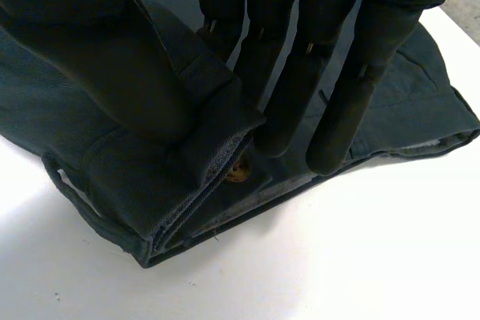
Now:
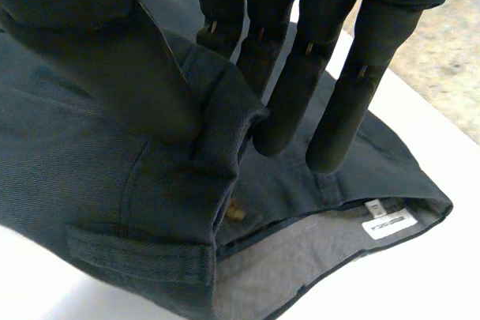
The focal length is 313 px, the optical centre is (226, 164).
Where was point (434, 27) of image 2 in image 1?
out of view
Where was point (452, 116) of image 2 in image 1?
out of view
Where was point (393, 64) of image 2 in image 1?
out of view
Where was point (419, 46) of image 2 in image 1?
out of view
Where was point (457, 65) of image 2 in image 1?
out of view
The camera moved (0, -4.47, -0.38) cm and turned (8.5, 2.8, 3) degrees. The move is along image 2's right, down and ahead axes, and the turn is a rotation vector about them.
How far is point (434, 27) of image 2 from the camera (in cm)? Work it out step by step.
Same point in image 1: out of view, so can't triangulate
Estimated depth ≈ 57.3 cm
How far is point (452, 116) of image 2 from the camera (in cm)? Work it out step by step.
Same point in image 1: out of view, so can't triangulate
Estimated depth ≈ 59.3 cm
